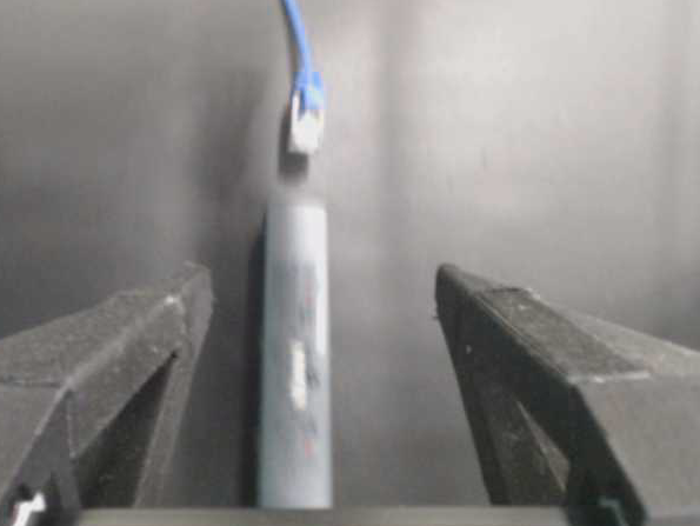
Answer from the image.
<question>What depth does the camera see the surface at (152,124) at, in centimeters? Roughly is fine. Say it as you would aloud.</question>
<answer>Thirty centimetres.</answer>
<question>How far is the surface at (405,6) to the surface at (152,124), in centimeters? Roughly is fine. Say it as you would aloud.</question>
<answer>Twelve centimetres.</answer>
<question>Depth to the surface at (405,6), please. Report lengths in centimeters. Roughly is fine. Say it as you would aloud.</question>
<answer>Thirty-three centimetres.</answer>
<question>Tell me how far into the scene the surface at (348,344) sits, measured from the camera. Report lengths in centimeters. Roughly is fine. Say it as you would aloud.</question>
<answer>Twenty-nine centimetres.</answer>
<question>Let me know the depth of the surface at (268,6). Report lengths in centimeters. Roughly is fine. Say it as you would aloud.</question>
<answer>Thirty-two centimetres.</answer>
